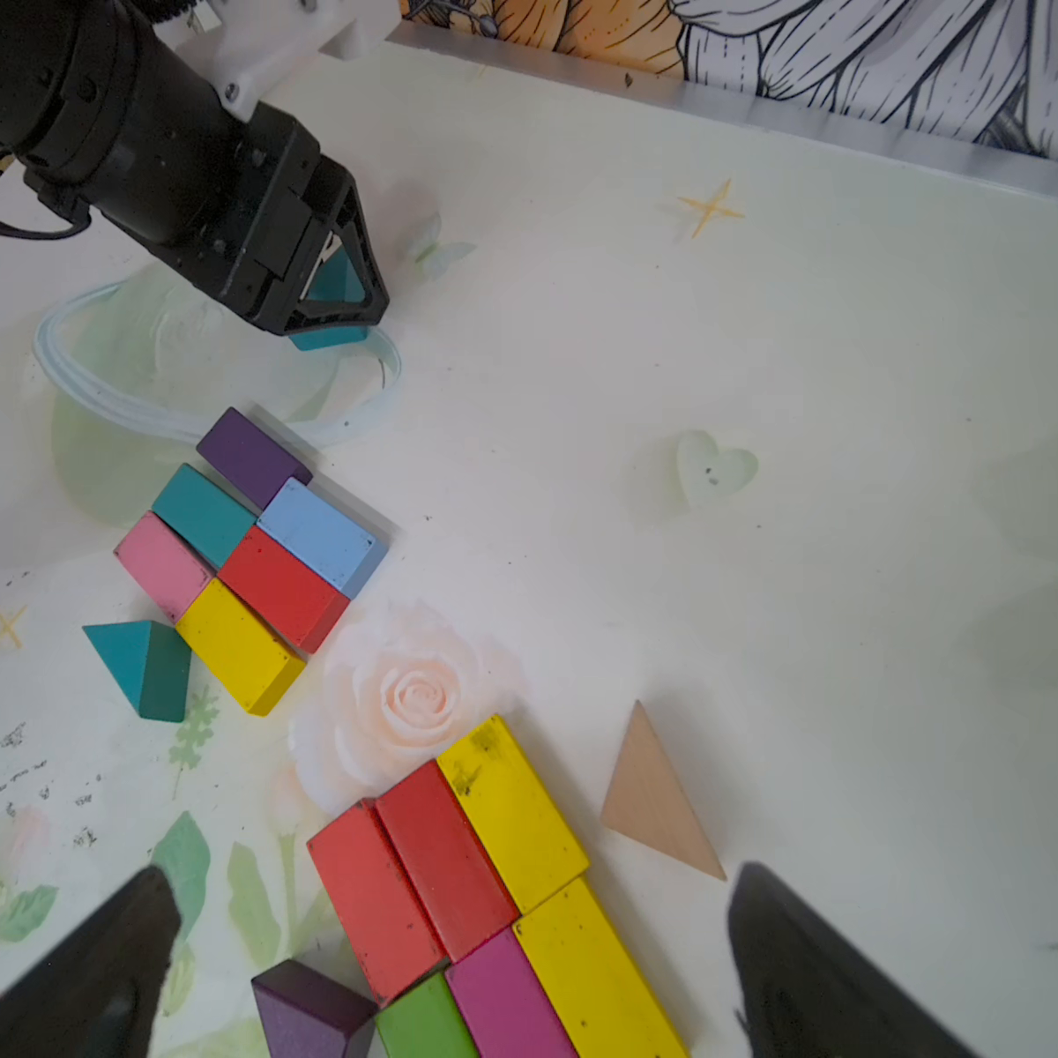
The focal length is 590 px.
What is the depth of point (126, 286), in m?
0.391
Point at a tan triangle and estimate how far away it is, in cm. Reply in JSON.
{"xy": [650, 813], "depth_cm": 19.6}
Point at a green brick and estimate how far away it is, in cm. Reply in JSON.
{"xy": [197, 509], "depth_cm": 29.9}
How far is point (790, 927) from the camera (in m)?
0.078
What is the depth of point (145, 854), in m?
0.266
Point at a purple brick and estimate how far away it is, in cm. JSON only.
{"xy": [244, 453], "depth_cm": 30.3}
